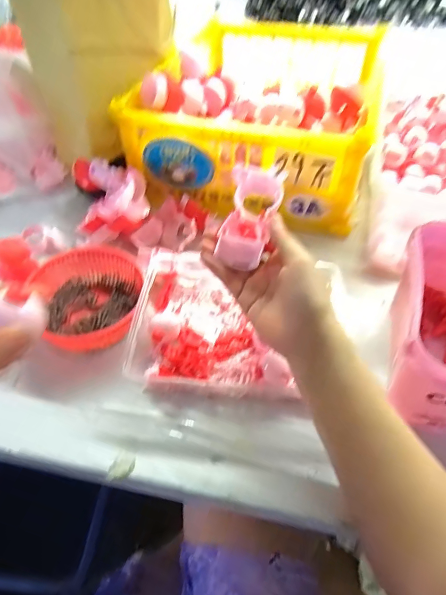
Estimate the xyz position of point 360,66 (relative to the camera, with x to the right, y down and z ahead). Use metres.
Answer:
(0.270, -0.454, 0.771)

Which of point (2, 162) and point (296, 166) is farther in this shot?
point (2, 162)

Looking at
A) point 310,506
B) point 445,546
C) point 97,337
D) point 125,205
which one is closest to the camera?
point 445,546

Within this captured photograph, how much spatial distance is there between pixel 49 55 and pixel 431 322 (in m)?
0.61

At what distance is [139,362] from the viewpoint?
42.8 centimetres

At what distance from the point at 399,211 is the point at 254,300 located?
0.918 ft

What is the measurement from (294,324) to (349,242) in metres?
0.28

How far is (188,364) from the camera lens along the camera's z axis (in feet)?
1.33

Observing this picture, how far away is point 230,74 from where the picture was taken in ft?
2.74

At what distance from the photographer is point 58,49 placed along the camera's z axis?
543 mm

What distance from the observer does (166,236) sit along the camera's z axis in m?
0.56

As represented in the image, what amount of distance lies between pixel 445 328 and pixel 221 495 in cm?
30.0

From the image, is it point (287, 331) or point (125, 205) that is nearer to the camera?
point (287, 331)

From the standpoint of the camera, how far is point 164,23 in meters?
0.60

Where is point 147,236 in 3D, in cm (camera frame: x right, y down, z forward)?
(-10.4, -8.4, 54.5)

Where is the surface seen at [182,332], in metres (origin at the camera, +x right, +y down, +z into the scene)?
(-0.045, 0.039, 0.438)

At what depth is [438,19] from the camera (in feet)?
3.82

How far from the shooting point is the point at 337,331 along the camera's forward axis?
303 mm

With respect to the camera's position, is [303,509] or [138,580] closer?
[303,509]

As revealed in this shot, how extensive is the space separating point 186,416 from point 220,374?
0.177 ft

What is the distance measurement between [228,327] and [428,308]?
0.23m

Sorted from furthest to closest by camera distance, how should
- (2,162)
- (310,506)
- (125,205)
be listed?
(2,162), (125,205), (310,506)

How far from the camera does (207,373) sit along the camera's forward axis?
0.40 metres
